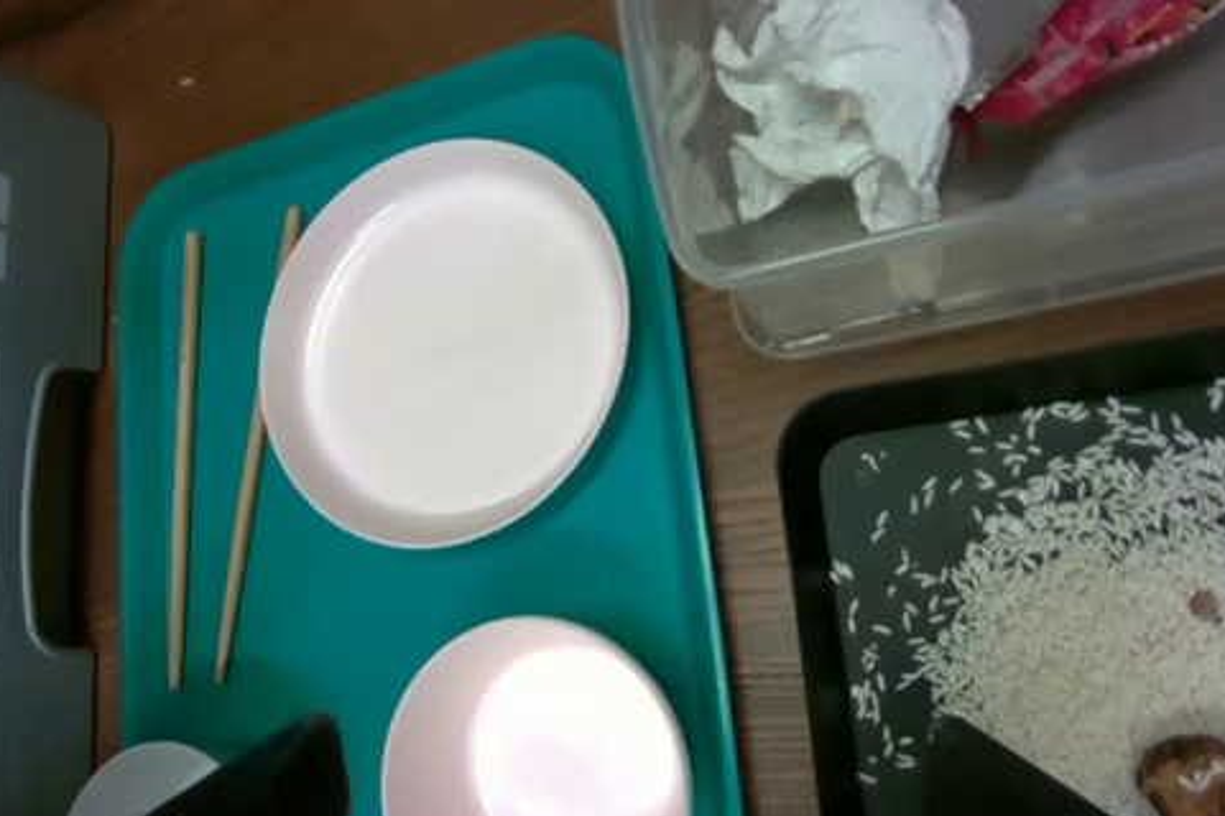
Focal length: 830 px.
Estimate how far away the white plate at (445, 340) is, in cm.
38.0
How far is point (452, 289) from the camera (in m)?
0.386
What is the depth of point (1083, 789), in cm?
27.7
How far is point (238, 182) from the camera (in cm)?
44.2
